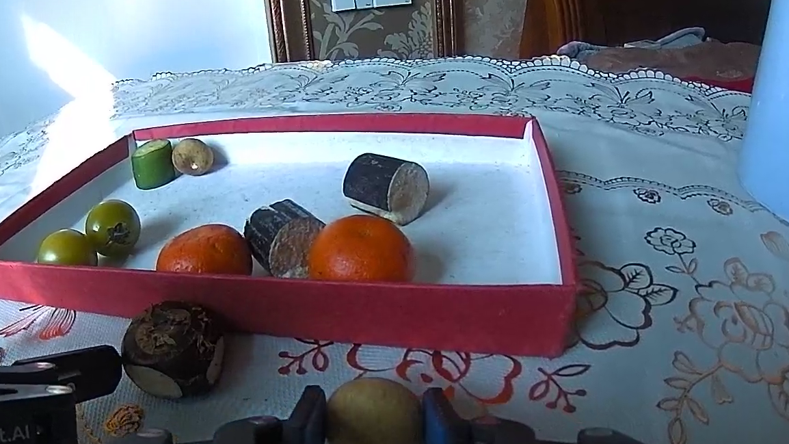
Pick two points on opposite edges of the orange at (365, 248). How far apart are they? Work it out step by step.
True span ≈ 4.1 cm
Opposite edges: (310, 247), (412, 249)
Span in the image = √((412 − 310)² + (249 − 247)²) = 102 px
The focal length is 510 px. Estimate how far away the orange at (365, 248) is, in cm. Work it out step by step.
Distance = focal length × true span / span in the image = 510 × 4.1 / 102 = 20.5 cm
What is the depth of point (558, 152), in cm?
34.5
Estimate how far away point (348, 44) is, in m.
0.940
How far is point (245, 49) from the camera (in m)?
0.886
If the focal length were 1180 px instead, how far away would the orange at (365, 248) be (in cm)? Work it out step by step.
Distance = focal length × true span / span in the image = 1180 × 4.1 / 102 = 47.4 cm
